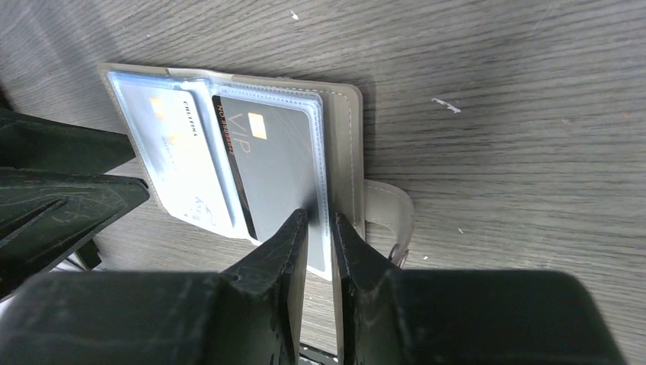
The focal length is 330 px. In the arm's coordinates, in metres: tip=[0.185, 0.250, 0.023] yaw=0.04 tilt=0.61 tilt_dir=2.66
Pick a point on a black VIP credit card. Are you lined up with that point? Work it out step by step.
Black VIP credit card: pixel (265, 129)
Where the gripper would land if it went straight down: (318, 220)
Gap right in the image: about -0.025 m
Gap up in the image: about 0.039 m
Image right, in the arm's axes = (cos(yaw), sin(yaw)) = (cos(0.04), sin(0.04)) = (0.999, 0.040)
Image up, in the arm's axes = (-sin(yaw), cos(yaw)) = (-0.040, 0.999)
Move = gap right * image right + gap up * image up = -0.025 * (0.999, 0.040) + 0.039 * (-0.040, 0.999) = (-0.027, 0.038) m
Target = tip + move = (0.185, 0.250) + (-0.027, 0.038) = (0.158, 0.288) m
Length of the move = sqrt((-0.027)^2 + 0.038^2) = 0.047 m
Lined up (within 0.02 m)? 0.047 >= 0.02, so no
